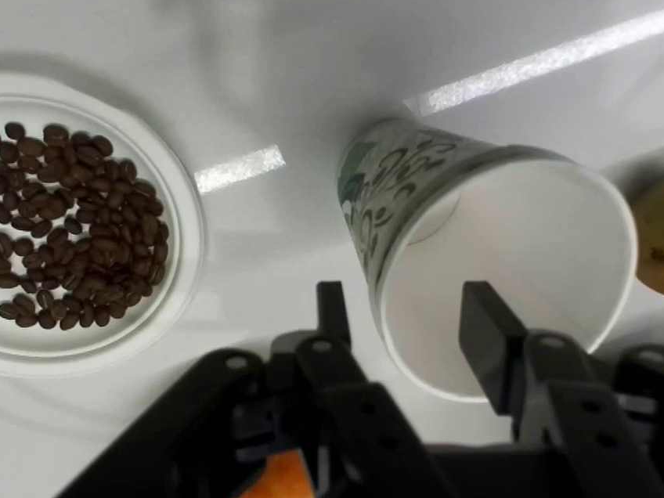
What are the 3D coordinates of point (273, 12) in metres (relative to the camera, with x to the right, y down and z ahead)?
(-0.026, -0.103, 0.250)

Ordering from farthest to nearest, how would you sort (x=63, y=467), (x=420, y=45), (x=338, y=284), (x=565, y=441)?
(x=63, y=467) > (x=420, y=45) > (x=338, y=284) > (x=565, y=441)

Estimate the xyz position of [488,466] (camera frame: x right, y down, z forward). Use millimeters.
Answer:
(25, 35, 93)

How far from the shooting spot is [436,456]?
9.5cm

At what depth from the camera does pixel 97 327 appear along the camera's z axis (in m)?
0.291

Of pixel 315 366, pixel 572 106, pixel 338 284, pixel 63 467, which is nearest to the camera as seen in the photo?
pixel 315 366

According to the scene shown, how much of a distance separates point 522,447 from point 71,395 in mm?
277

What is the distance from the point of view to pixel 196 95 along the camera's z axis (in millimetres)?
258

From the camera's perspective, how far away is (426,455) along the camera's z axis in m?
0.086

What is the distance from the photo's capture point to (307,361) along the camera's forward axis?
0.121m

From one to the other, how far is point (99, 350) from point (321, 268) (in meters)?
0.123

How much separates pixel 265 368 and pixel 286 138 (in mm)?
170

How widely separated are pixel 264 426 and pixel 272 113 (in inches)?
7.17

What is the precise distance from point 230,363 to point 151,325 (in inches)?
7.35

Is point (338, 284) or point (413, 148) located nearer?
point (338, 284)

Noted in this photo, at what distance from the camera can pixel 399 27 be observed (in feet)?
0.868

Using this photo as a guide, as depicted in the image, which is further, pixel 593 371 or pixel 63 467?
pixel 63 467

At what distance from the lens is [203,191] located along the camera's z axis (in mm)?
277

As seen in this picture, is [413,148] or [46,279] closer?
[413,148]

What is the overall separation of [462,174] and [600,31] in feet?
0.556

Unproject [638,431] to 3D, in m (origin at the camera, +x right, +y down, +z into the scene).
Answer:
(0.060, 0.036, 0.116)

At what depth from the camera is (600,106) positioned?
11.91 inches

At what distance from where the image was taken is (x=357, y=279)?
316mm
